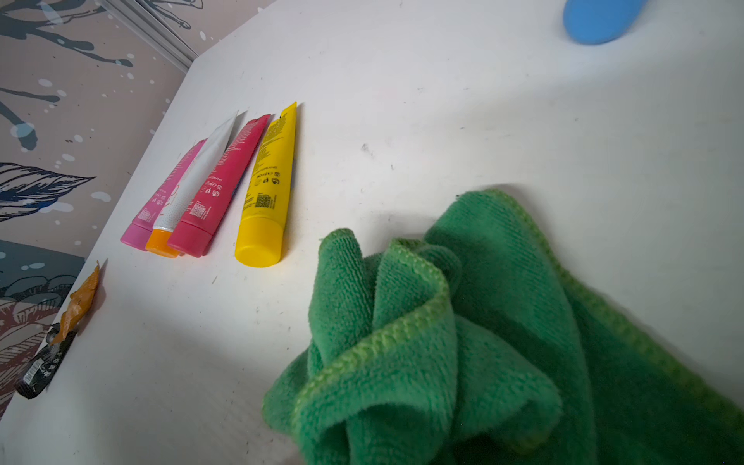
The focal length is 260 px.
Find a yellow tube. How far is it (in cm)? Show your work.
Position in the image: (267, 197)
Edges: (250, 181), (289, 186)
Size in pixels = sqrt((289 - 250)^2 + (186 - 181)^2) = 39 px
Physical size: about 2.6 cm
Distance from the camera = focal length * physical size / size in pixels = 260 * 2.6 / 39 = 17.3 cm
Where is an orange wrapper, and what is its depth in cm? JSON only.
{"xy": [81, 299], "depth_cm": 32.2}
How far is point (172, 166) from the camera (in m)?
0.366
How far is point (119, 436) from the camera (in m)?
0.198
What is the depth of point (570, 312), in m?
0.078
